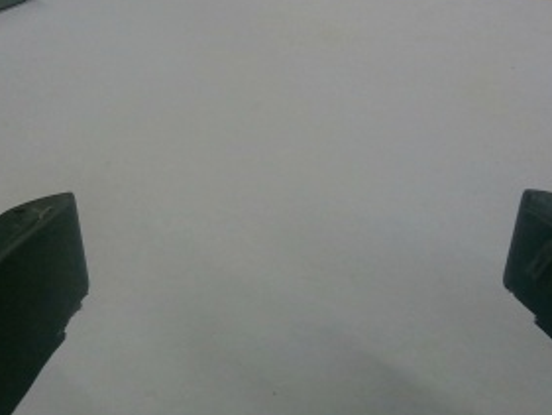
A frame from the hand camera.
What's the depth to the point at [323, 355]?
13.0 centimetres
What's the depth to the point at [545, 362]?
12.7 centimetres
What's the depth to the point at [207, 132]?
21.4 centimetres
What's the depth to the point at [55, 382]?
12.4 centimetres
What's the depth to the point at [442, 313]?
14.0 centimetres
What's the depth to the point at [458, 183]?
18.4 centimetres
